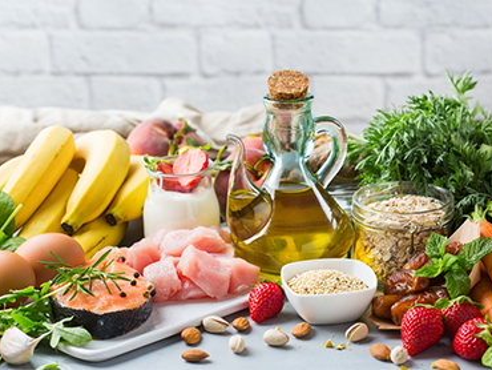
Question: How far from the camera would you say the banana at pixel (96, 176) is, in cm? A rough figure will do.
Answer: about 107cm

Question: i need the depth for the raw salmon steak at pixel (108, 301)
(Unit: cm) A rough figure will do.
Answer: about 85cm

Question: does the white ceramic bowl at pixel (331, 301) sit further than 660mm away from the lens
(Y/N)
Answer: Y

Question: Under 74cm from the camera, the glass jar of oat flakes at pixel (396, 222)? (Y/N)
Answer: N

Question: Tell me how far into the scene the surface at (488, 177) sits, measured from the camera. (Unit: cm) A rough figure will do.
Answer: about 108cm

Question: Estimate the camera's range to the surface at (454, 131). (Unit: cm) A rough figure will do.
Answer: about 107cm

